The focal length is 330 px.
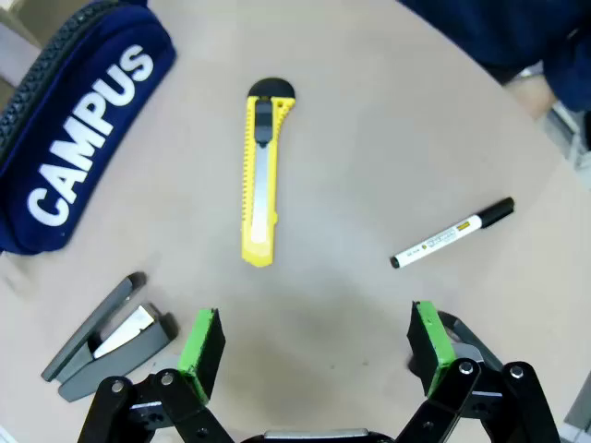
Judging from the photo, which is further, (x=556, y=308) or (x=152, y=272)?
(x=556, y=308)

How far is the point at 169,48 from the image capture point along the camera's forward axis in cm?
23.7

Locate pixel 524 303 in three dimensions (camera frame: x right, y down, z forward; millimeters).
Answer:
(229, 74, 275)

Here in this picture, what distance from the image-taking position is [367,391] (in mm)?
244

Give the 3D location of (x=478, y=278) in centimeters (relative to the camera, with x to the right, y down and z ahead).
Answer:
(16.2, 4.4, 26.5)

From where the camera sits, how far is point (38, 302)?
220 mm

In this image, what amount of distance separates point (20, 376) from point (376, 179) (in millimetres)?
360

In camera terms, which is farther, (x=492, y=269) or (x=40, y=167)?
(x=492, y=269)

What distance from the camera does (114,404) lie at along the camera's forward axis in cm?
7.7

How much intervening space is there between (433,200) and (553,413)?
0.307 meters

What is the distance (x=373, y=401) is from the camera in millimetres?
244

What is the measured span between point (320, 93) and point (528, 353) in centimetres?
32.5

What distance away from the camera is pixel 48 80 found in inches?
6.10

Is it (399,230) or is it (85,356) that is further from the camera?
(399,230)

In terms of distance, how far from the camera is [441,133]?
0.274m

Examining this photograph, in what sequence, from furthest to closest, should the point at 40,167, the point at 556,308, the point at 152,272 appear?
the point at 556,308, the point at 152,272, the point at 40,167

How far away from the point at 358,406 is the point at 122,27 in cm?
33.6

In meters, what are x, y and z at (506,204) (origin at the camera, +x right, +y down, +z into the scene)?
(0.193, -0.022, 0.265)

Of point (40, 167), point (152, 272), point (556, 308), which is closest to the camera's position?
point (40, 167)

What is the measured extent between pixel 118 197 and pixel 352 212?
0.182m

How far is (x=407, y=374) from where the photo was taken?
0.817 ft

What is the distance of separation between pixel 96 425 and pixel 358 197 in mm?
229

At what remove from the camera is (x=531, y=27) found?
0.246 metres
